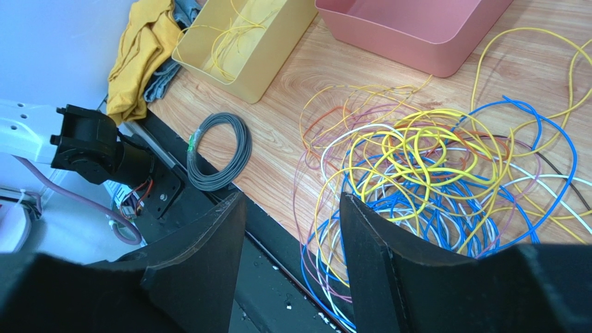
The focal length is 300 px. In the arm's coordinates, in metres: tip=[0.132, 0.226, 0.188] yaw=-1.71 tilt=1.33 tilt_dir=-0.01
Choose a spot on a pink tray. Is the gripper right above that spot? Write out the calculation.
Pink tray: at (428, 20)
Going straight down, the gripper lands at: (377, 246)
Offset right in the image: about 0.091 m
Offset up in the image: about 0.254 m
Image right, in the arm's axes = (cos(yaw), sin(yaw)) = (cos(-1.71), sin(-1.71)) = (-0.139, -0.990)
Image up, in the arm's axes = (-sin(yaw), cos(yaw)) = (0.990, -0.139)
Move = offset right * image right + offset up * image up = 0.091 * (-0.139, -0.990) + 0.254 * (0.990, -0.139) = (0.239, -0.125) m
Goal = tip + move = (0.132, 0.226) + (0.239, -0.125) = (0.371, 0.101) m
Distance to move = sqrt(0.239^2 + (-0.125)^2) = 0.270 m
Lined up (within 0.02 m)? 0.270 >= 0.02, so no
